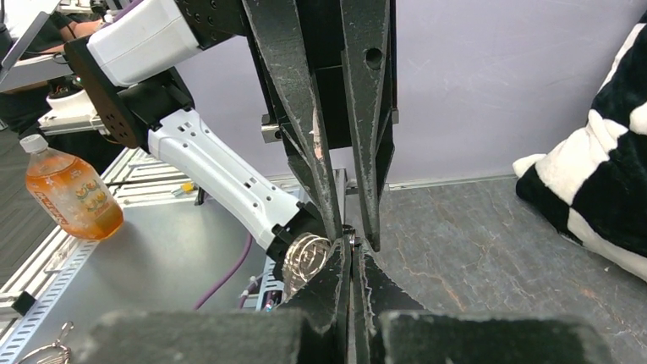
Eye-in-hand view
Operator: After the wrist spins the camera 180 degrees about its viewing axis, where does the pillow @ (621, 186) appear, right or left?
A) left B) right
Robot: A)
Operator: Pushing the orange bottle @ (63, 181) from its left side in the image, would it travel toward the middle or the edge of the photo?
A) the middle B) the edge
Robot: A)
